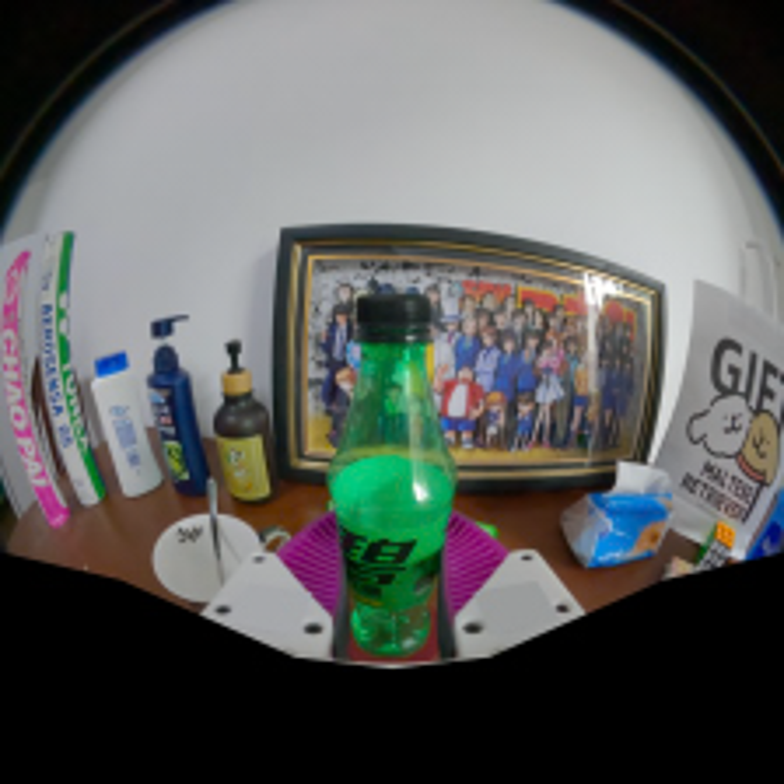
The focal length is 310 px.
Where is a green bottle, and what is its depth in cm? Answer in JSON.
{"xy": [390, 481], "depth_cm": 9.5}
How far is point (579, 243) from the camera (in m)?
0.39
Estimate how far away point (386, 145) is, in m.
0.36
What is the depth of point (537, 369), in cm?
38.5
